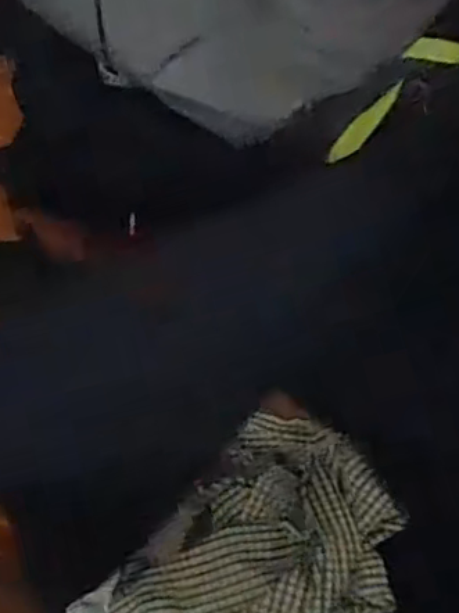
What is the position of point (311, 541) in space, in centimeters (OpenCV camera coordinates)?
(6.3, 18.8, 64.0)

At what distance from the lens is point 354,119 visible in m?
0.933

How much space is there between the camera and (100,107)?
0.897 metres

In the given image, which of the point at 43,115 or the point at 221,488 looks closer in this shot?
the point at 221,488

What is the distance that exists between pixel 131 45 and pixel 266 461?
0.482m

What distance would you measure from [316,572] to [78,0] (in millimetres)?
634

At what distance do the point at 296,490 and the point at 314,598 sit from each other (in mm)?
87

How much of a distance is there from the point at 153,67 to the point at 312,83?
181 millimetres

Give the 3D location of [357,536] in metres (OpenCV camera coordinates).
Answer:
(0.099, 0.182, 0.642)

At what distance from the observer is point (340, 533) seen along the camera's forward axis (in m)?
0.642

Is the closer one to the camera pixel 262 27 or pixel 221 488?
pixel 221 488

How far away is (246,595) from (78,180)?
1.618 ft

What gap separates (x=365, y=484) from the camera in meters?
0.665

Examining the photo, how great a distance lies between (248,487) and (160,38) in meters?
0.509

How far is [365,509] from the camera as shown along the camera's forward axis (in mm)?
653

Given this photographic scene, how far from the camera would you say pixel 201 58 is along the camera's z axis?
0.917 meters

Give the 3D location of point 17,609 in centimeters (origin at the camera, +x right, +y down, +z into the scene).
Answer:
(-17.9, 25.7, 64.4)

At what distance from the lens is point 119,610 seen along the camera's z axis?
0.614 metres

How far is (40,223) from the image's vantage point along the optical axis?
2.923ft

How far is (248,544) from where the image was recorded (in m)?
0.647
